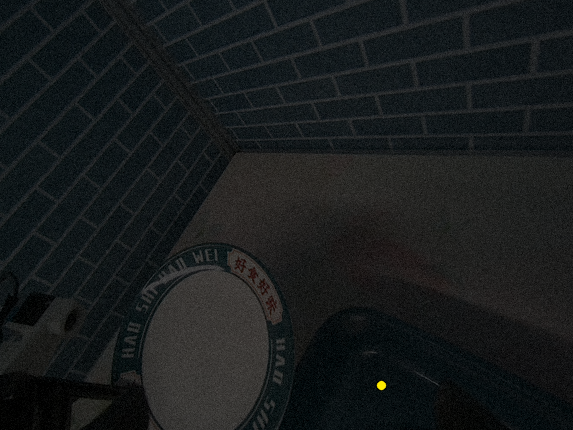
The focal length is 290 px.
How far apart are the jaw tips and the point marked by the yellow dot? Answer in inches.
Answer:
10.4 in
